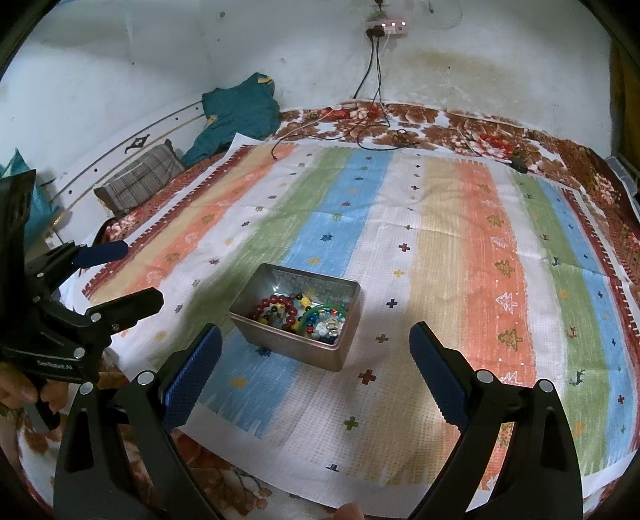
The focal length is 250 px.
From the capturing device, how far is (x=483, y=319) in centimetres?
28.9

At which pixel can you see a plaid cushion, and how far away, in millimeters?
[140, 180], 724 millimeters

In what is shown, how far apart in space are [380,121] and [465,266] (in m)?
0.78

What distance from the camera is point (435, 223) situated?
17.20 inches

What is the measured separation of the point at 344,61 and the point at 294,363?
1.15 meters

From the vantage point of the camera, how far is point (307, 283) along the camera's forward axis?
331 millimetres

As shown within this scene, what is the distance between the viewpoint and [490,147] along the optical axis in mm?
652

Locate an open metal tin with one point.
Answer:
[256,315]

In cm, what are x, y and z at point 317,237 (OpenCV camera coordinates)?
(-0.3, -4.5, 45.9)

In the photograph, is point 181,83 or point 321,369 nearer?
point 321,369

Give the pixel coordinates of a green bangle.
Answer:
(319, 308)

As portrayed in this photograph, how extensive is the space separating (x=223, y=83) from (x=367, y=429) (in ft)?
5.30

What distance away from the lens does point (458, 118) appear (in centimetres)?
74.0

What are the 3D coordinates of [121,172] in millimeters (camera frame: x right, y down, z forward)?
(-805, -363, 705)

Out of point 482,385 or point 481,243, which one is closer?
point 482,385

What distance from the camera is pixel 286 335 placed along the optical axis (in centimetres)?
25.4

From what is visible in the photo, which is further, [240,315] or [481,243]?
[481,243]

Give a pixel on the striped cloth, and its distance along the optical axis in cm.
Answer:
[459, 248], 38.5 cm

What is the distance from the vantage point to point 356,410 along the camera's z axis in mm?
230

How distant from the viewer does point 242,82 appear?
1.04 meters

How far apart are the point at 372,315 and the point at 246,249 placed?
0.883 feet

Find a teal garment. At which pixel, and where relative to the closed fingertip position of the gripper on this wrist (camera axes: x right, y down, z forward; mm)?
[236, 116], offset (-375, -691, 797)

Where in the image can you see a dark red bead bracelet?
(276, 300)
